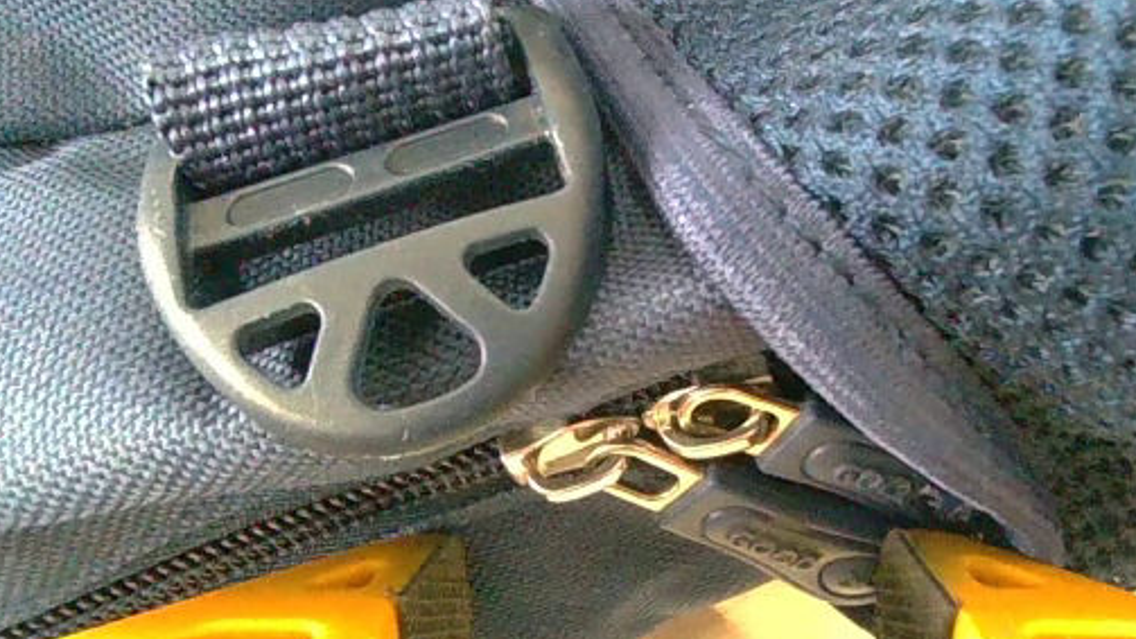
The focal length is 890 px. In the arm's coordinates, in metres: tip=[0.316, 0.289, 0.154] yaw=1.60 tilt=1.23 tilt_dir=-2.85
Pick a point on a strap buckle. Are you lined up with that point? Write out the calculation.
Strap buckle: at (324, 416)
Spot straight below the gripper: (686, 590)
Offset right in the image ≈ -0.002 m
Offset up in the image ≈ 0.002 m
Image right, in the arm's axes = (cos(yaw), sin(yaw)) = (cos(1.60), sin(1.60)) = (-0.029, 1.000)
Image up, in the arm's axes = (-sin(yaw), cos(yaw)) = (-1.000, -0.029)
Move = offset right × image right + offset up × image up = -0.002 × (-0.029, 1.000) + 0.002 × (-1.000, -0.029) = (-0.002, -0.002) m
New position = tip + move = (0.316, 0.289) + (-0.002, -0.002) = (0.314, 0.287) m
Distance to move = √((-0.002)² + (-0.002)²) = 0.003 m
Lined up (within 0.02 m)? 0.003 < 0.02, so yes
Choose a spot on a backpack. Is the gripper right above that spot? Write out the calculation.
Backpack: at (866, 111)
Spot straight below the gripper: (686, 590)
Offset right in the image ≈ 0.040 m
Offset up in the image ≈ 0.025 m
Image right, in the arm's axes = (cos(yaw), sin(yaw)) = (cos(1.60), sin(1.60)) = (-0.029, 1.000)
Image up, in the arm's axes = (-sin(yaw), cos(yaw)) = (-1.000, -0.029)
Move = offset right × image right + offset up × image up = 0.040 × (-0.029, 1.000) + 0.025 × (-1.000, -0.029) = (-0.026, 0.039) m
New position = tip + move = (0.316, 0.289) + (-0.026, 0.039) = (0.290, 0.328) m
Distance to move = √((-0.026)² + 0.039²) = 0.047 m
Lined up (within 0.02 m)? 0.047 ≥ 0.02, so no
